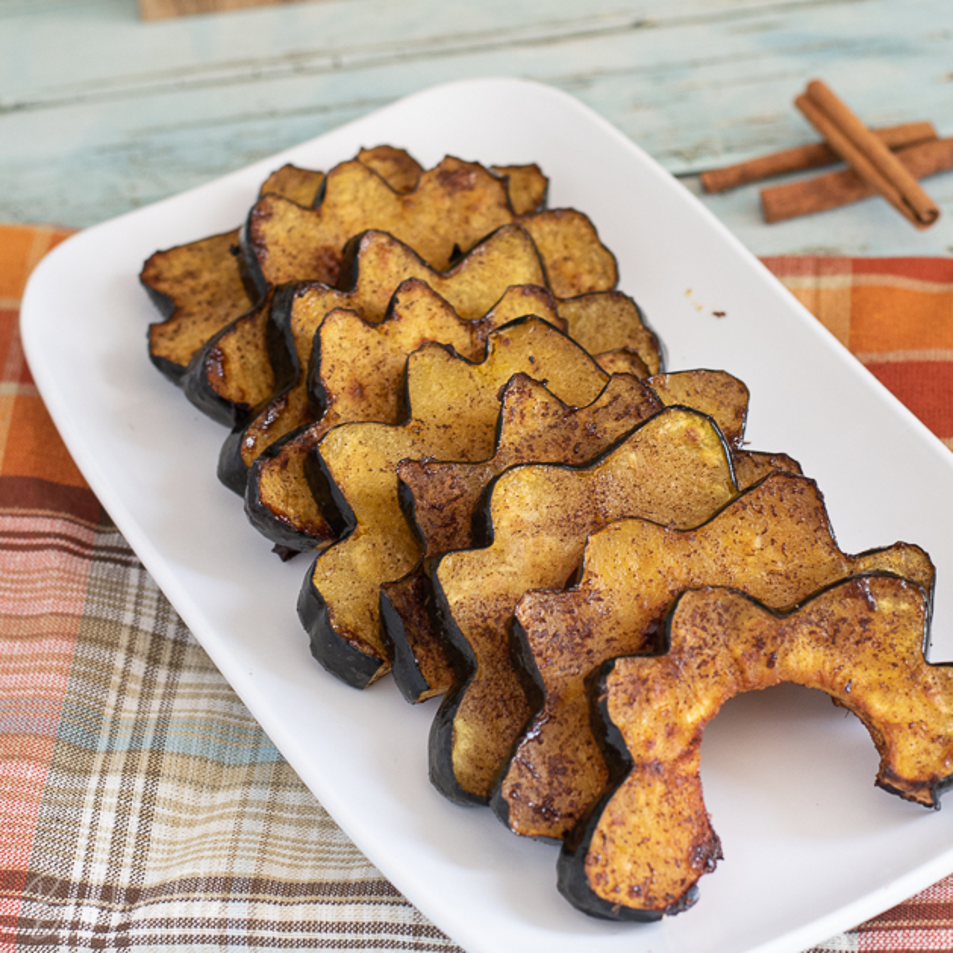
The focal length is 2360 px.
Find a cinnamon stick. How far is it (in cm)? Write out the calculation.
Location: (805, 156)
Endpoints: (702, 184), (932, 126)
Apparent size = √((932 - 702)² + (184 - 126)²) = 237 px
Physical size ≈ 7.9 cm
Distance = focal length × physical size / apparent size = 2360 × 7.9 / 237 = 78.7 cm
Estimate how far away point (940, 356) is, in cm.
69.3
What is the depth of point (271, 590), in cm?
60.3
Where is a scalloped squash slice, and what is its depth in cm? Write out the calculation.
Location: (747, 659)
Endpoints: (559, 859), (926, 638)
Apparent size = √((926 - 559)² + (859 - 638)²) = 428 px
Physical size ≈ 9.6 cm
Distance = focal length × physical size / apparent size = 2360 × 9.6 / 428 = 52.9 cm
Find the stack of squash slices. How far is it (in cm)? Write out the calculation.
Location: (535, 511)
Endpoints: (232, 232), (935, 802)
Apparent size = √((935 - 232)² + (802 - 232)²) = 905 px
Physical size ≈ 21.7 cm
Distance = focal length × physical size / apparent size = 2360 × 21.7 / 905 = 56.6 cm
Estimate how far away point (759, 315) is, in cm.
67.4
